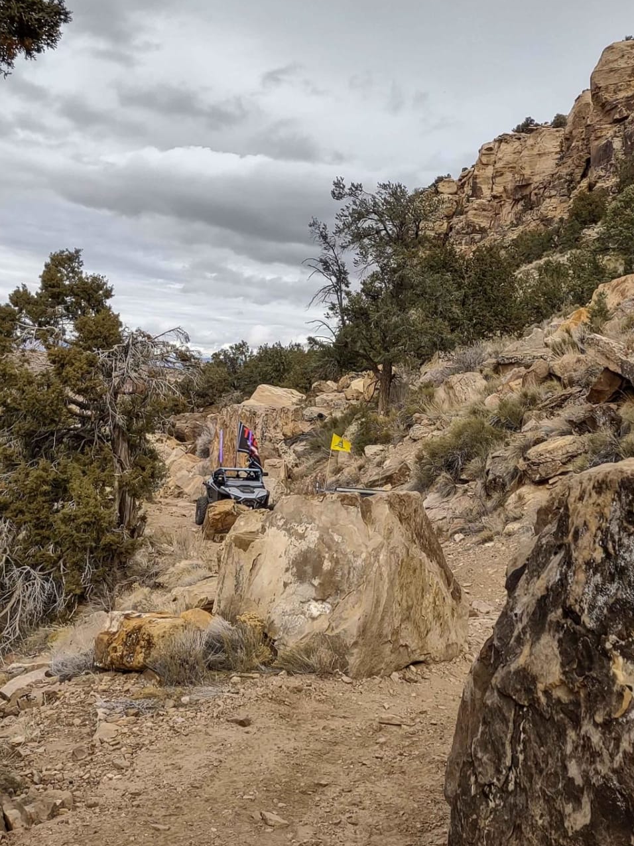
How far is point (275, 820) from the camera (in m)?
3.500
